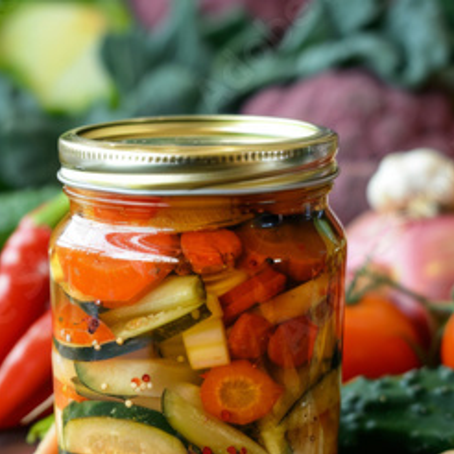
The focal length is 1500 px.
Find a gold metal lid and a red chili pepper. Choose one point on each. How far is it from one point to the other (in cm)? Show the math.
Gold metal lid: at (198, 154), depth ~ 39.5 cm
Red chili pepper: at (0, 314), depth ~ 52.4 cm
Gap across the image ~ 6.9 cm
Depth gap = 52.4 - 39.5 = 12.9 cm
Total distance = sqrt(gap across the image**2 + depth gap**2) = sqrt(6.9**2 + 12.9**2) = 14.6 cm
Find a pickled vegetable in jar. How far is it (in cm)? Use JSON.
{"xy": [198, 334], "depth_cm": 40.2}
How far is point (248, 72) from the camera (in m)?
0.683
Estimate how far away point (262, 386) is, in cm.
40.7
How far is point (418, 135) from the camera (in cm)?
63.9
